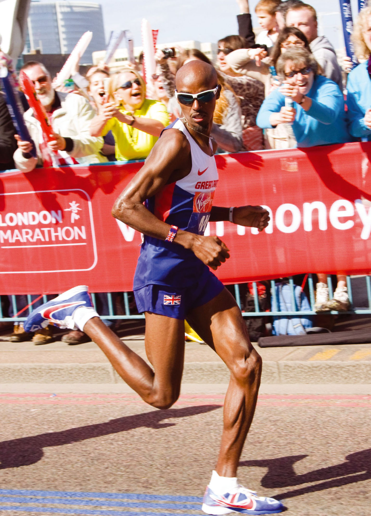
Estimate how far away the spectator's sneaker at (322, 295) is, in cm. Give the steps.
Edge pixels: (320, 282), (322, 311)
Real size across the view ≈ 26.6 cm
Apparent size = √((322 − 320)² + (311 − 282)²) = 29 px
Focal length ≈ 670 px
Depth = focal length × real size ÷ apparent size = 670 × 26.6 ÷ 29 = 614.6 cm
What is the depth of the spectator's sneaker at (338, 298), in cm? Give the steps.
Edge pixels: (338, 287), (338, 311)
Real size across the view ≈ 21.2 cm
Apparent size = 311 − 287 = 24 px
Depth = focal length × real size ÷ apparent size = 670 × 21.2 ÷ 24 = 591.8 cm
